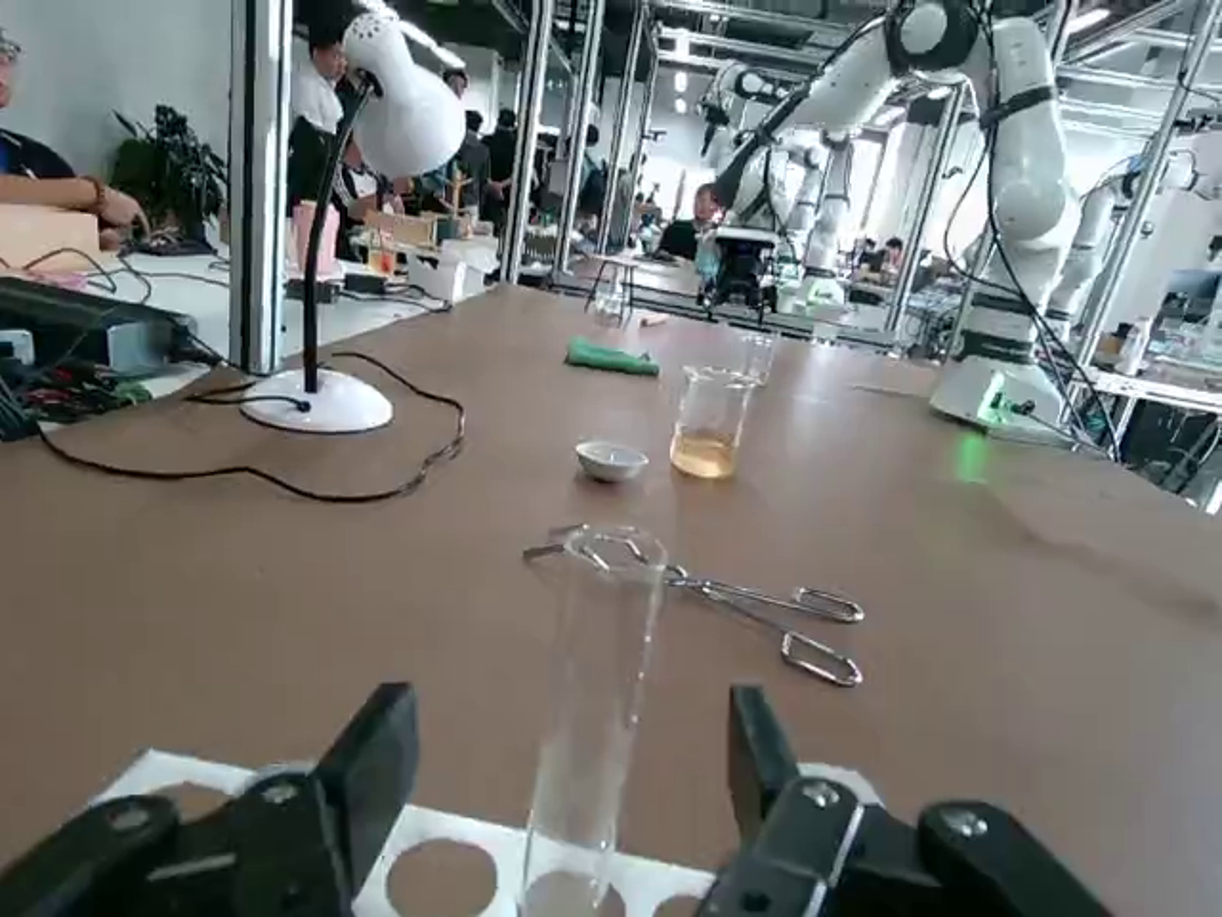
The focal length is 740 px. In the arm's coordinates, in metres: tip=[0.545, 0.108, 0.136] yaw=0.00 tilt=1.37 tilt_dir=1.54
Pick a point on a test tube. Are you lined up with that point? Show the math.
Test tube: pixel (590, 747)
Where the gripper would land if lowered vertically: (575, 709)
Gap right in the image ≈ 0.003 m
Gap up in the image ≈ -0.022 m
Image right, in the arm's axes = (cos(yaw), sin(yaw)) = (cos(0.00), sin(0.00)) = (1.000, 0.000)
Image up, in the arm's axes = (-sin(yaw), cos(yaw)) = (0.000, 1.000)
Move = gap right × image right + gap up × image up = 0.003 × (1.000, 0.000) + (-0.022) × (0.000, 1.000) = (0.003, -0.022) m
Target = tip + move = (0.545, 0.108) + (0.003, -0.022) = (0.548, 0.086) m
Distance to move = √(0.003² + (-0.022)²) = 0.022 m
Lined up (within 0.02 m)? 0.022 ≥ 0.02, so no
